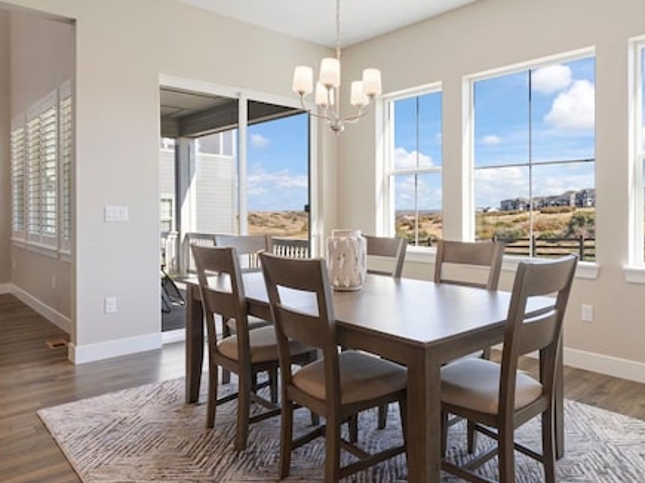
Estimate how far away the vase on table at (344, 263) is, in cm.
257.6
